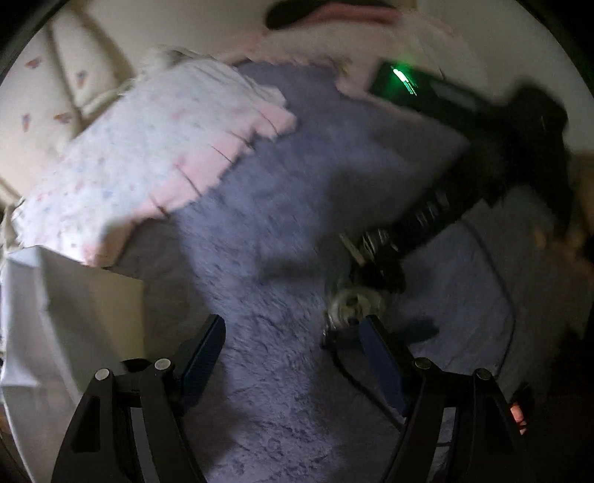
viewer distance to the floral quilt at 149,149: 0.248 meters
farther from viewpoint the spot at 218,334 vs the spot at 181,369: The spot at 218,334
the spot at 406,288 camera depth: 0.187 meters
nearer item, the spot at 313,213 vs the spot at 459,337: The spot at 459,337
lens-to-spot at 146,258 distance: 0.245 meters
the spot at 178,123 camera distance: 0.249 meters
